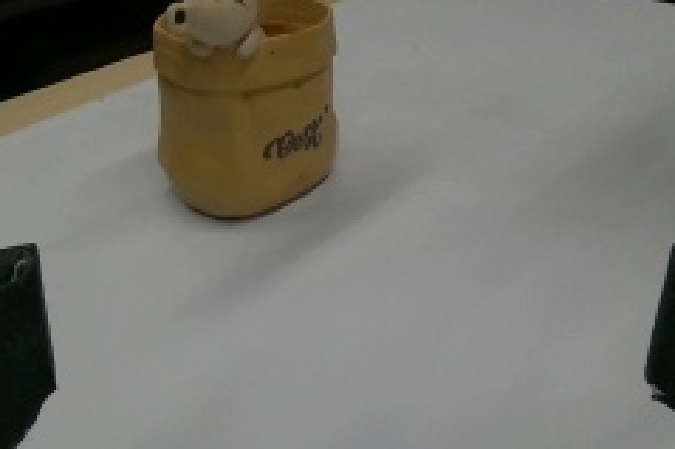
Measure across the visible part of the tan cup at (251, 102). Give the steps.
True size ≈ 7.3 cm
Opposite edges: (163, 105), (333, 100)
Size in pixels = √((333 − 163)² + (105 − 100)²) = 170 px
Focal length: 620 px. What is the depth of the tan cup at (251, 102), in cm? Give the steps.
Distance = focal length × true size ÷ size in pixels = 620 × 7.3 ÷ 170 = 26.6 cm
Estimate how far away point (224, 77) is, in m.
0.236
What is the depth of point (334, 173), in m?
0.305
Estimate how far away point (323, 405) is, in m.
0.195
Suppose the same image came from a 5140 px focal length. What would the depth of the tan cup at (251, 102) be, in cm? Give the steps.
Distance = focal length × true size ÷ size in pixels = 5140 × 7.3 ÷ 170 = 220.7 cm
